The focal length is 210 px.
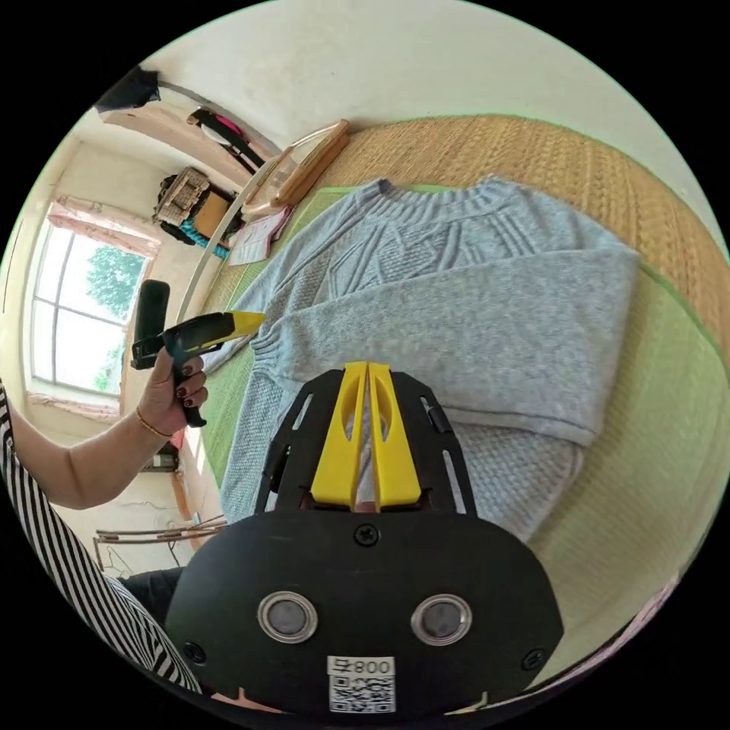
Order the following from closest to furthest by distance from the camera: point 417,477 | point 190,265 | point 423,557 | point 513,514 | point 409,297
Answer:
point 423,557 → point 417,477 → point 513,514 → point 409,297 → point 190,265

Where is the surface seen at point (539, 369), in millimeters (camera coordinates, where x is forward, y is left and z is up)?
(155, -153, 2)

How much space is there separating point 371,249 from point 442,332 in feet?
0.58

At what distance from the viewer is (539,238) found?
0.527 feet

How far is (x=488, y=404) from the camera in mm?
179

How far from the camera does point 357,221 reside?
0.32 meters

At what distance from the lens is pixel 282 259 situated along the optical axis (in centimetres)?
41.4

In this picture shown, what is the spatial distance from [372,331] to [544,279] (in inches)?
7.89

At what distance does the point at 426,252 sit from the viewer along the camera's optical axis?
0.24m

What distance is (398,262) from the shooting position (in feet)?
0.84

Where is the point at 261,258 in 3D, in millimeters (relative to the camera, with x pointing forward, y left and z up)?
(509, 303, 314)

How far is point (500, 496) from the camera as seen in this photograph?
156 mm

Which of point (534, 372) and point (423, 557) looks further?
point (534, 372)

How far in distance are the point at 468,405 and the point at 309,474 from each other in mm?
169

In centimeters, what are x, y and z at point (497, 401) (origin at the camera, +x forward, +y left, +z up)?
(17.4, -11.8, -2.8)

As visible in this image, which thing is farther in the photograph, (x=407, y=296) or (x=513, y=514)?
(x=407, y=296)

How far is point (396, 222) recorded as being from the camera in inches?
10.57

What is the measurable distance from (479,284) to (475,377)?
0.319ft

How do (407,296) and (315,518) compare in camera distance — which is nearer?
(315,518)

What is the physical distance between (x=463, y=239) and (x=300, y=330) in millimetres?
259

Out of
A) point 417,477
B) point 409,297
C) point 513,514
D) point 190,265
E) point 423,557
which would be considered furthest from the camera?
point 190,265

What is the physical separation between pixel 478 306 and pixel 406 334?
0.276 ft

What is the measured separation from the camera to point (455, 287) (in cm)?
21.0
